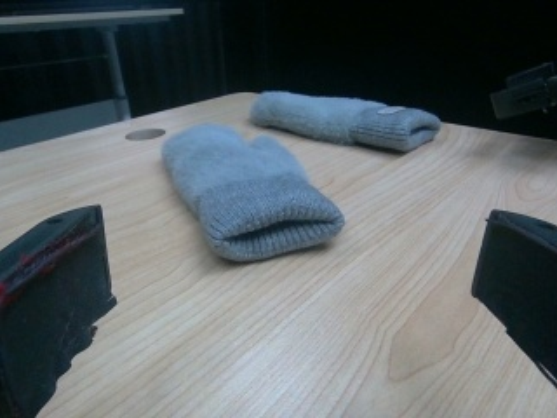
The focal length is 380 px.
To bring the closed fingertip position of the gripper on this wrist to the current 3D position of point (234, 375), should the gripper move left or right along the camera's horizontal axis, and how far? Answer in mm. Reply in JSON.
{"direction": "left", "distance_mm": 21}

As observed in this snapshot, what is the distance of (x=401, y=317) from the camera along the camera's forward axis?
18.5cm

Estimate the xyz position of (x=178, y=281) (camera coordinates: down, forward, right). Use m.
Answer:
(0.041, 0.211, -0.057)

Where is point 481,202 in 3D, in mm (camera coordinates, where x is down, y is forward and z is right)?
(-4, 287, 149)

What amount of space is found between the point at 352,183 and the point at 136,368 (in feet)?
0.735

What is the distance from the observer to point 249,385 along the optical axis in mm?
153

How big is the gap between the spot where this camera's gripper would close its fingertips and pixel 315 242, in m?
0.123

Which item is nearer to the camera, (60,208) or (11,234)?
(11,234)

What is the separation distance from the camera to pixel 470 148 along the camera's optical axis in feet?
1.278

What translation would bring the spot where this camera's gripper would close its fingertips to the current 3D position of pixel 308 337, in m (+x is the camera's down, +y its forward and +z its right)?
(0.052, 0.062, 0.011)

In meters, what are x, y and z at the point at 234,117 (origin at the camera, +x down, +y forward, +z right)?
(-0.128, 0.526, -0.063)

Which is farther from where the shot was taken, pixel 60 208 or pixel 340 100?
pixel 340 100

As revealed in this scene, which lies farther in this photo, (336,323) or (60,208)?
(60,208)

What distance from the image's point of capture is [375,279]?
0.696 ft

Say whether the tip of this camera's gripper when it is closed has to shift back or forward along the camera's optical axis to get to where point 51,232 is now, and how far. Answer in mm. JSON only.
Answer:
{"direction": "back", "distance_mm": 42}

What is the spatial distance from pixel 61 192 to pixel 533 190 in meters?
0.389

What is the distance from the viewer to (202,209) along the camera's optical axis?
0.791 ft

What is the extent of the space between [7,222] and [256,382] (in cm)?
24.1

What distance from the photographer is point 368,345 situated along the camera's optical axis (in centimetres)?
17.1

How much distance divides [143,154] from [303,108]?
0.186 m

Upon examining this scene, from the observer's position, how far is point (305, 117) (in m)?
0.427

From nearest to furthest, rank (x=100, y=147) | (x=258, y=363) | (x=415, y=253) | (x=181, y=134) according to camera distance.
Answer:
(x=258, y=363), (x=415, y=253), (x=181, y=134), (x=100, y=147)

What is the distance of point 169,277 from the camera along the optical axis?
0.704 ft

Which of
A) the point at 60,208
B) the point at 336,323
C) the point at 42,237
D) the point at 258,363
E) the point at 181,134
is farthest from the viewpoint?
the point at 181,134

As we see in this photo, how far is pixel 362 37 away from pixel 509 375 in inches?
26.60

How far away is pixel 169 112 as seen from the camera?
0.570 meters

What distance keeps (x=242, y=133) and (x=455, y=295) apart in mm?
321
